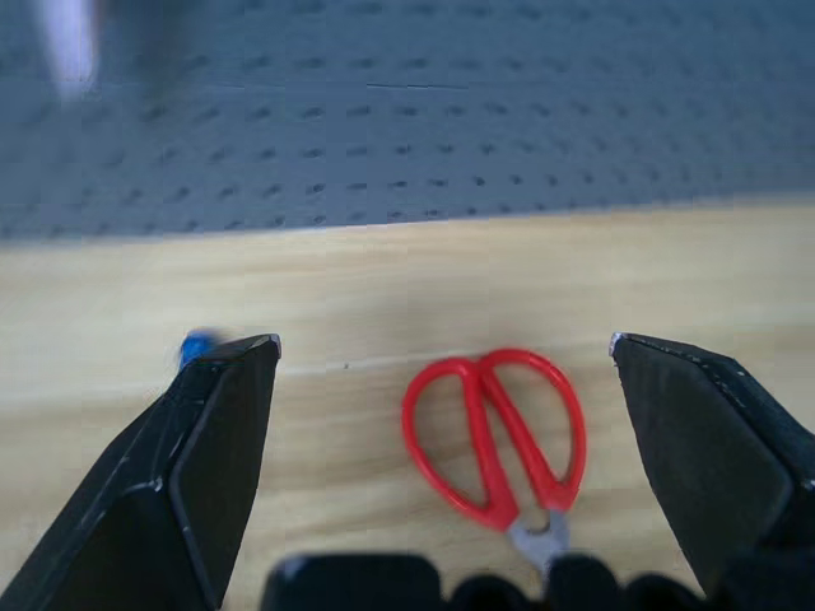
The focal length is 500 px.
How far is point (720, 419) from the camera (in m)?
0.07
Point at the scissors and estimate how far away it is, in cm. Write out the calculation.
Location: (480, 434)
Opposite edges: (422, 370), (577, 495)
Size in pixels = √((577 - 422)² + (495 - 370)²) = 199 px
Real size ≈ 8.9 cm
Depth = focal length · real size / size in pixels = 500 · 8.9 / 199 = 22.4 cm
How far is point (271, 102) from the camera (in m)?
0.24
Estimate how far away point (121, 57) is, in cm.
20.8
